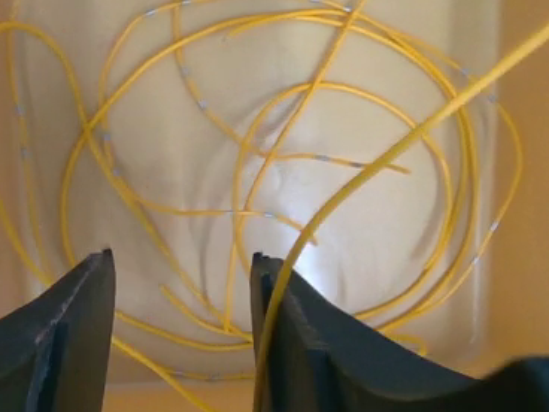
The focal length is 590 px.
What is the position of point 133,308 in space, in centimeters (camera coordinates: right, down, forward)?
(-5.2, 3.8, 21.2)

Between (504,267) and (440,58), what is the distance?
0.08 metres

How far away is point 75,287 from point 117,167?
9.8 centimetres

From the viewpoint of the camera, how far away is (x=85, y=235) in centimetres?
20.4

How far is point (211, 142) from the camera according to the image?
0.21 m

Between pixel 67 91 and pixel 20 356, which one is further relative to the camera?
pixel 67 91

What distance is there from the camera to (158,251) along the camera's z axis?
0.21 m

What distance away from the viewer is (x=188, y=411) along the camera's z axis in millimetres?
199

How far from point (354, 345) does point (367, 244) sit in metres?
0.14

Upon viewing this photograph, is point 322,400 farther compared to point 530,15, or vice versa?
point 530,15

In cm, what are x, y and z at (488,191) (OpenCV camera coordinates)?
(8.0, -0.5, 23.3)

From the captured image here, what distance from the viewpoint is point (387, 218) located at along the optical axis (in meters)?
0.23

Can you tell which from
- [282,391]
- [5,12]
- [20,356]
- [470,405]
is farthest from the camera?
[5,12]

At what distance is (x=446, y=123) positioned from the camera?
230mm

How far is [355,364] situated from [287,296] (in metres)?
0.04

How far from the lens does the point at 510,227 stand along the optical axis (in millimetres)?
222

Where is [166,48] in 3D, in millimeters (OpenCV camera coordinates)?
(-38, -55, 202)

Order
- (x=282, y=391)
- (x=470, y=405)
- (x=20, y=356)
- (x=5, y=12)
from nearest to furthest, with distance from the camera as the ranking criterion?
(x=470, y=405) < (x=20, y=356) < (x=282, y=391) < (x=5, y=12)

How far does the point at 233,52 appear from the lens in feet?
0.68

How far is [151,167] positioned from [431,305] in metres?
0.12

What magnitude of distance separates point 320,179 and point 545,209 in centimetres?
7.5

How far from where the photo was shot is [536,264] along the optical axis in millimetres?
210
